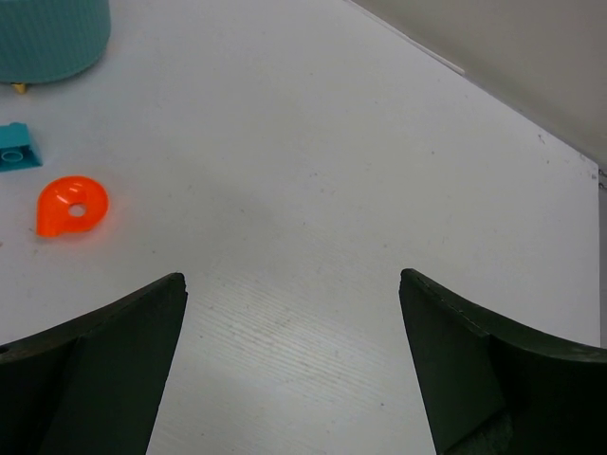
Range to the point at [153, 410] (cm)? Number only.
Answer:
11.6
How far away does the point at [66, 389] sit from the point where this was shot (cm)? Number only.
Answer:
7.5
For the log: distance between the point at [153, 410] and the point at [66, 389] (cm)? Number only.
Answer:
4.8
Can you estimate how far the point at [287, 354] is from the point at [213, 384] (cm)? Number only.
Answer:
6.2
farther from camera: the point at [201, 156] or the point at [70, 417]?
Answer:
point at [201, 156]
how far away is the point at [213, 384] from the camera in this shot
Give it in cm. Number only.
Answer:
28.0
Estimate the distance that separates the point at [430, 32] and the point at [201, 156]. Give it in cm. Number only.
Answer:
41.1
